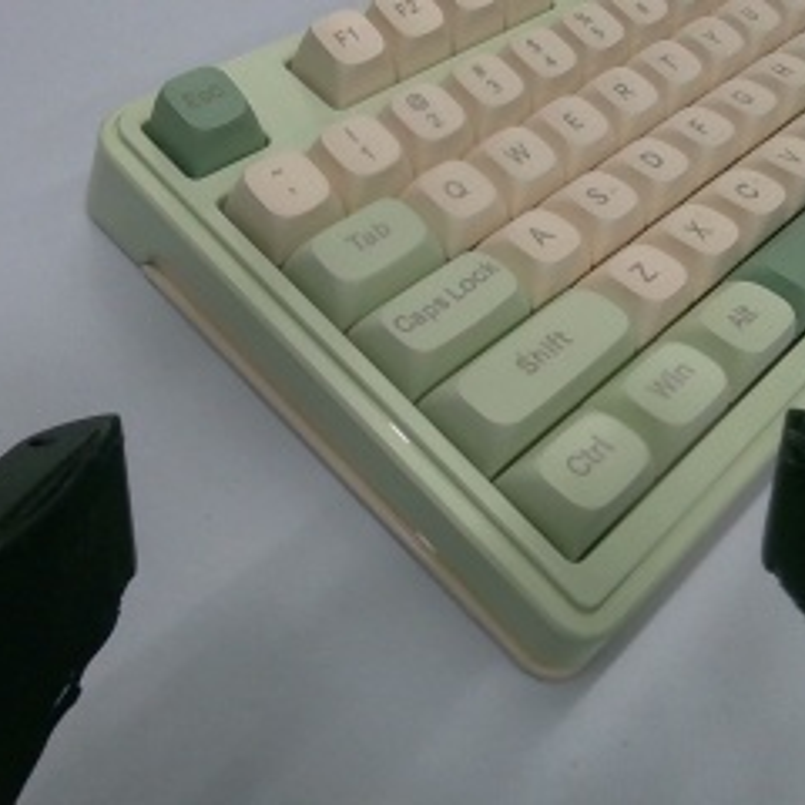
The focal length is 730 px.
(1) Moving sideways, through which edge could the green Esc key at pixel column 206, row 132 leave the frame after the shorter trip: left or right?
Solution: Left.
(2) Suppose you stand behind the camera facing the same way. Which shoulder, right or left, is the green Esc key at pixel column 206, row 132 closer to?
Solution: Left.
(3) The keyboard at pixel column 541, row 229 would fall on which page of a book spread, right or left, if the image is printed mirrored?
Solution: Left.
